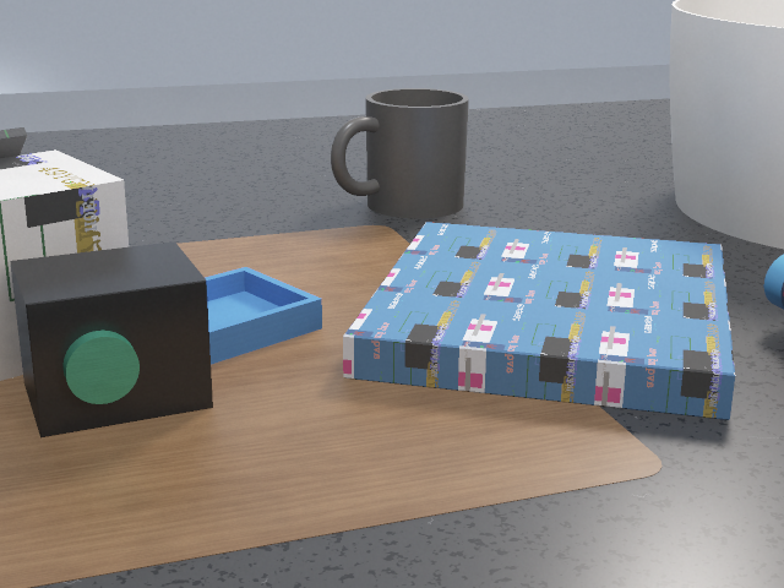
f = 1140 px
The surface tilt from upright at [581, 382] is 0 degrees.
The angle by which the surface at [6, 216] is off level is 90 degrees.
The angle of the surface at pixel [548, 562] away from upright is 90 degrees.
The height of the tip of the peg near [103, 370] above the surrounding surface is 0.3 in.
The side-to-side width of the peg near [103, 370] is 1.2 in.
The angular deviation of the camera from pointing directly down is 69 degrees.
